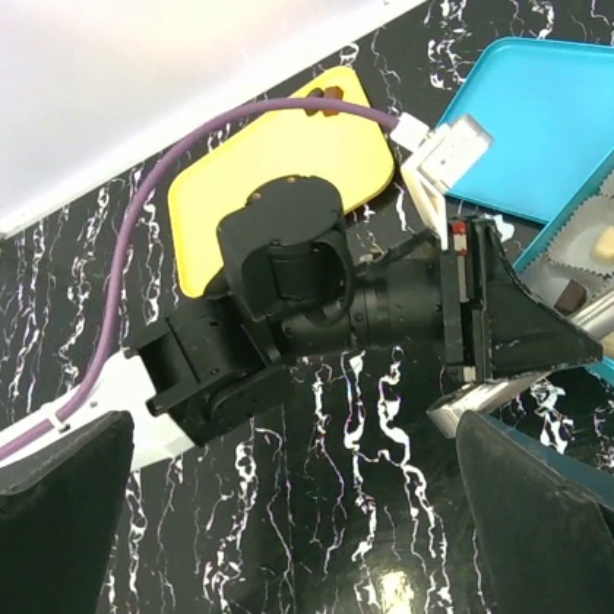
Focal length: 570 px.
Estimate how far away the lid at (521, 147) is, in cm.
56.4
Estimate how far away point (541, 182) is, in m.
0.540
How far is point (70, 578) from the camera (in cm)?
10.8
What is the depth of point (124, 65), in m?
0.784
